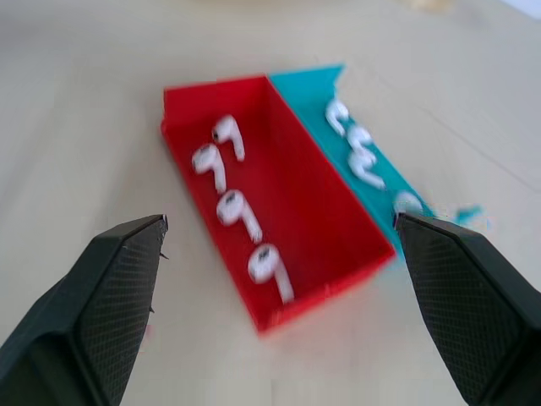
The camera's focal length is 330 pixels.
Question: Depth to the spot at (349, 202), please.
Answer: 22.1 centimetres

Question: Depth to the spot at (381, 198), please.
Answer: 26.6 centimetres

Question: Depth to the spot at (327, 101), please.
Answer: 33.1 centimetres

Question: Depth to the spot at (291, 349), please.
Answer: 19.0 centimetres

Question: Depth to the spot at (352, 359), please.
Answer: 18.8 centimetres

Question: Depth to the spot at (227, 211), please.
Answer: 22.7 centimetres

